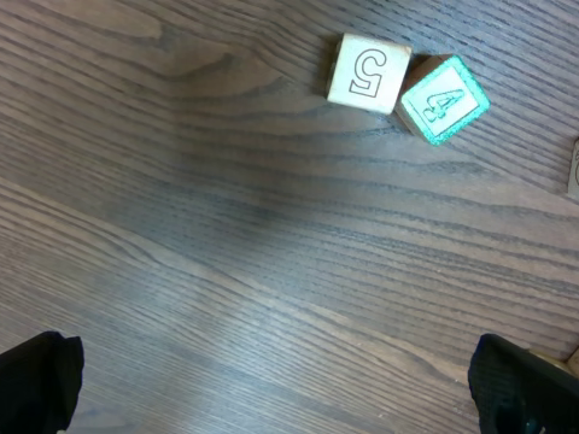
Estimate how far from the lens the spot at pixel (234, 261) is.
246 mm
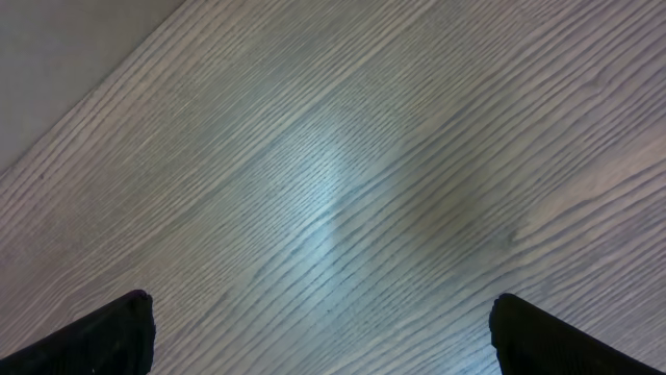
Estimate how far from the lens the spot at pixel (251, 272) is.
329 mm
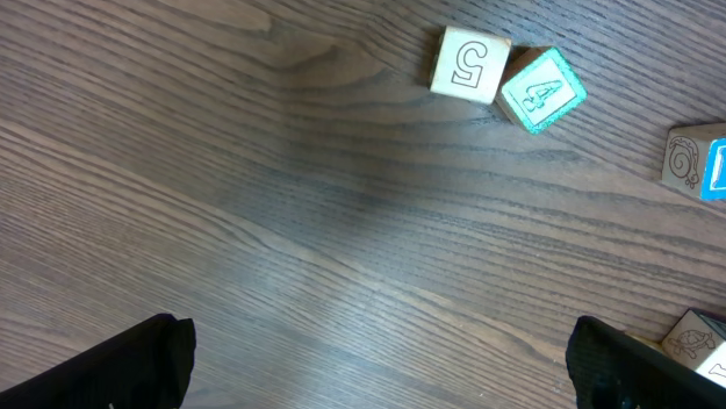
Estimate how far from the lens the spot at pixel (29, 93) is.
235 mm
